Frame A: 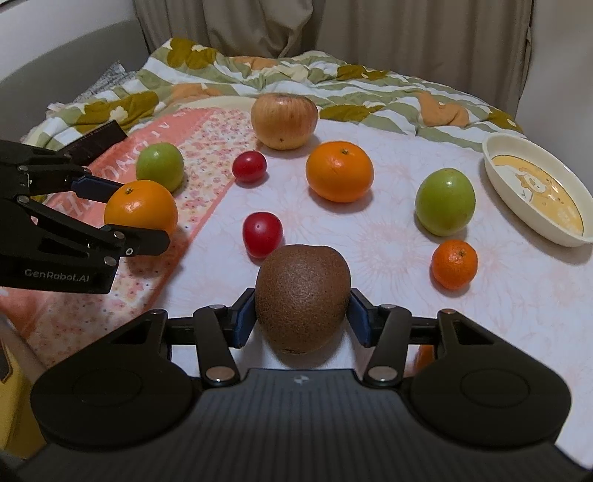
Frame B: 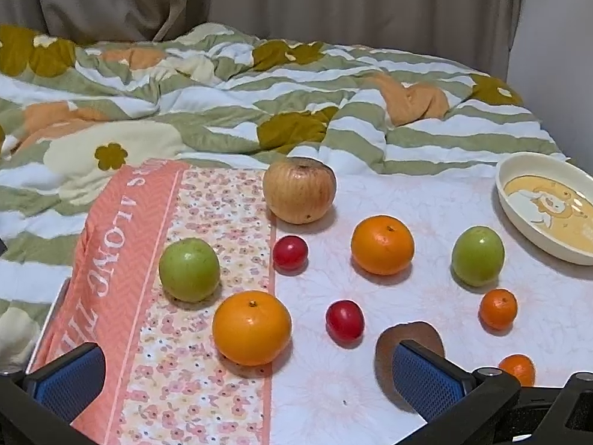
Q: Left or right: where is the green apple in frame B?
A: left
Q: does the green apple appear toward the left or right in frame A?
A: right
